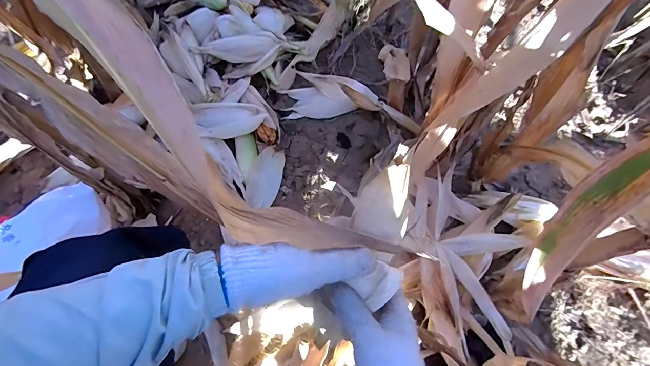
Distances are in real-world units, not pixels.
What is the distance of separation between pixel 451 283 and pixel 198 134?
68.8 cm

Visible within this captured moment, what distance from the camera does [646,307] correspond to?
0.795 m

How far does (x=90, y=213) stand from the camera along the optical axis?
28.85 inches

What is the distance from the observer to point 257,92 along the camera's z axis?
3.168ft

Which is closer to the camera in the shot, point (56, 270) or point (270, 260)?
point (270, 260)

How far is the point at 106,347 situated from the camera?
0.269 m

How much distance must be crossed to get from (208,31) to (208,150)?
1.329ft

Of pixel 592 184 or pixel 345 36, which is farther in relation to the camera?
pixel 345 36

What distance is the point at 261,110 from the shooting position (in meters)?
0.910

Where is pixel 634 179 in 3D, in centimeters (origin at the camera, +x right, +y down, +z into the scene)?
(25.7, -0.3, 27.6)

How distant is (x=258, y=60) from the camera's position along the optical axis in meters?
1.013

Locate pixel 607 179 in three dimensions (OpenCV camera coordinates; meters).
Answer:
(0.253, -0.003, 0.297)

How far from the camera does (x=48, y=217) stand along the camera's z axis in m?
0.681

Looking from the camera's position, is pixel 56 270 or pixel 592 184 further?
pixel 56 270

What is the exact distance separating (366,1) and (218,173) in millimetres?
694

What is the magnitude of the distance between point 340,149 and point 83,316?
0.743m

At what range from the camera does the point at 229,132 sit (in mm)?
886

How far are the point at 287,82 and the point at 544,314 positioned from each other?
0.899 metres

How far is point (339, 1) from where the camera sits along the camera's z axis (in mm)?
1050

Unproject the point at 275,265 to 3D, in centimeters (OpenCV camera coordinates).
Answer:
(-4.5, 7.5, 30.1)

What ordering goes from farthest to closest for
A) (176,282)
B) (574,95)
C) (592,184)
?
(574,95), (592,184), (176,282)

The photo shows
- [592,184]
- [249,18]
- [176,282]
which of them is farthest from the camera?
[249,18]

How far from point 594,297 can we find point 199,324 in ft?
2.980
